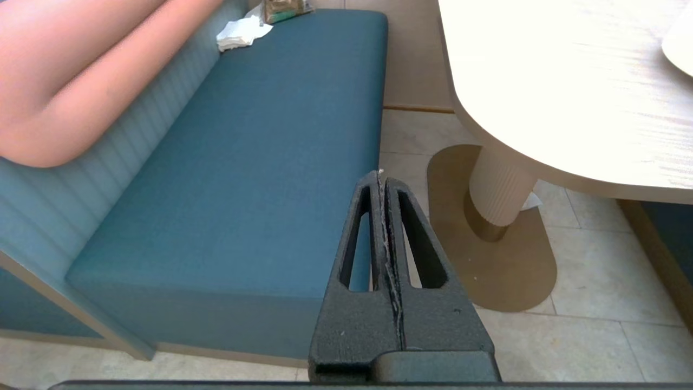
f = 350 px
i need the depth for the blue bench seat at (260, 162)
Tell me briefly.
It's roughly 75.1 centimeters from the lens.

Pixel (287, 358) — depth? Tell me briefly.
About 81.7 centimeters from the camera.

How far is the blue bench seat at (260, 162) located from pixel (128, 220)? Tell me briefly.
It's about 26.8 centimeters.

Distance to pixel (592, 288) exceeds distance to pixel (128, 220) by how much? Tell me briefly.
Pixel (592, 288) is farther by 48.9 centimeters.

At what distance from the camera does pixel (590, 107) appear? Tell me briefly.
It's roughly 41.7 centimeters from the lens.

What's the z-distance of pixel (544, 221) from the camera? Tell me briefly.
Roughly 130.1 centimeters from the viewpoint.

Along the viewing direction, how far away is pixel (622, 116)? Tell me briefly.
It's roughly 40.8 centimeters from the lens.

